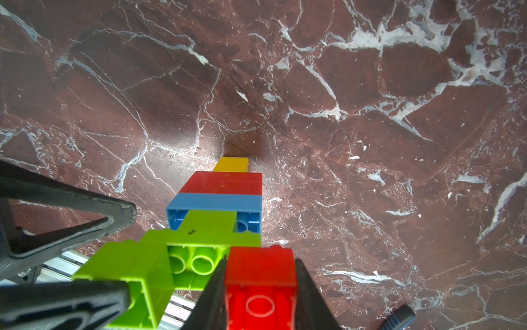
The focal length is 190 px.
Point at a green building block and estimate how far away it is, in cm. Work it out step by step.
Pixel: (200, 219)
Edge pixels: (183, 219), (236, 221)
Size in the image = sqrt((236 - 183)**2 + (221 - 219)**2) = 53 px
Actual size ~ 3.2 cm
Distance from the camera = focal length * actual size / size in the image = 190 * 3.2 / 53 = 11.5 cm
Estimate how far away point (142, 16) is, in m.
0.171
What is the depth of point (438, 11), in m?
0.169
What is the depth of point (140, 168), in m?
0.221
